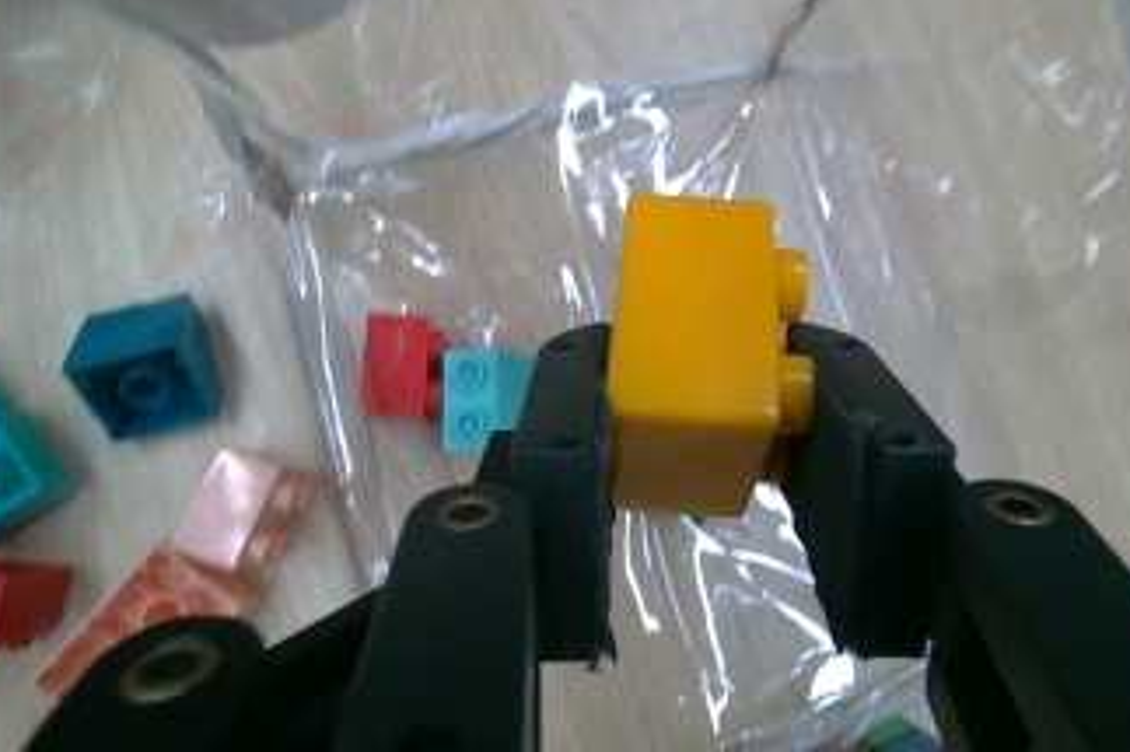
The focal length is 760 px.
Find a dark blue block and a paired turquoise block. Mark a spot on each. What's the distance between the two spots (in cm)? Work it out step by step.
Dark blue block: pixel (138, 362), depth ≈ 22.7 cm
Paired turquoise block: pixel (484, 376), depth ≈ 23.4 cm
Difference in the image plane ≈ 10.3 cm
Depth difference = 23.4 - 22.7 = 0.7 cm
Distance = √(difference in the image plane² + depth difference²) = √(10.3² + 0.7²) = 10.3 cm
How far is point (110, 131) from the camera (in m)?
0.262
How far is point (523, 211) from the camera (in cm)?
27.8
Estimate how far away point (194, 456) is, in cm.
24.6
